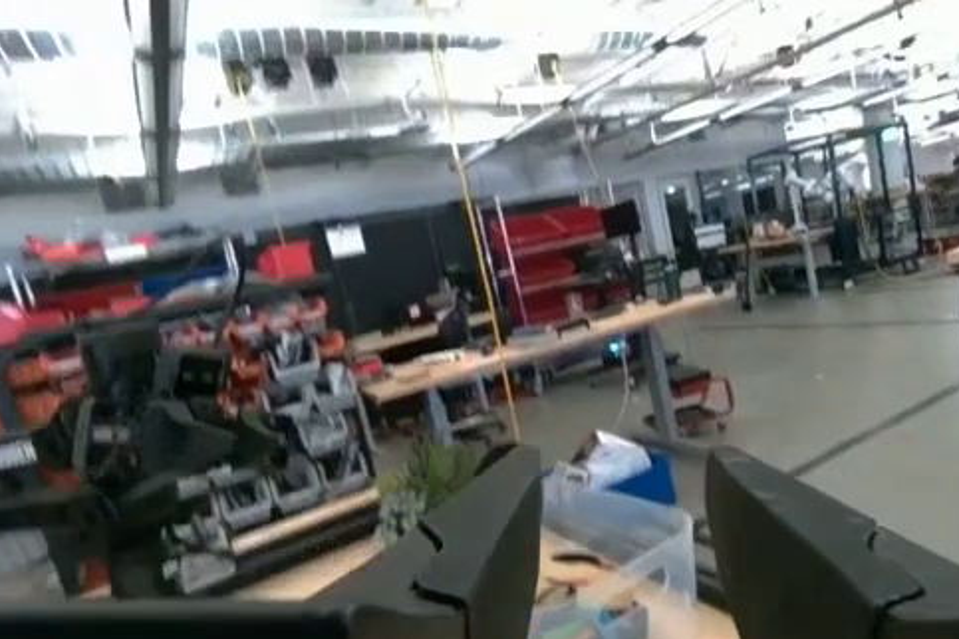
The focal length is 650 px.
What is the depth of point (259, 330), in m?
2.191
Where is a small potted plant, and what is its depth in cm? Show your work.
Pixel: (417, 487)
Edges: (379, 521), (460, 445)
Apparent size = √((460 − 379)² + (521 − 445)²) = 111 px
Actual size ≈ 11.0 cm
Depth = focal length × actual size / apparent size = 650 × 11.0 / 111 = 64.4 cm
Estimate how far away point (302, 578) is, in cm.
66.7
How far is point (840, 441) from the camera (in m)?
2.869
